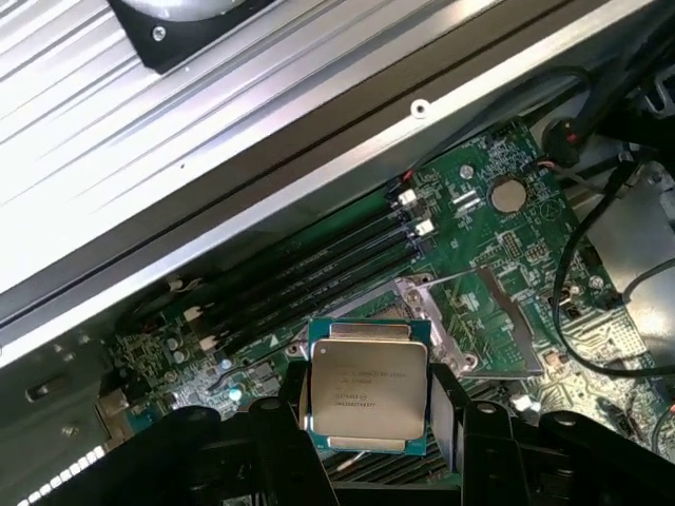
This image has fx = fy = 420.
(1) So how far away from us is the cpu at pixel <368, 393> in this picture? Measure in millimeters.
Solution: It's roughly 139 mm from the lens.
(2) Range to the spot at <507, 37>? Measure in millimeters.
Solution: Its depth is about 104 mm.
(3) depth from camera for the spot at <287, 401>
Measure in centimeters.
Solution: Roughly 11.1 cm.
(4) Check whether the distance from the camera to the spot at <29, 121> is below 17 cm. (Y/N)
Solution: N
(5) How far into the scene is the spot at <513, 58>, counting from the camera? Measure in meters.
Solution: It's 0.105 m away.
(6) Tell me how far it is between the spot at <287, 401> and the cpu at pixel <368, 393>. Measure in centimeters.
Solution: About 3.7 cm apart.
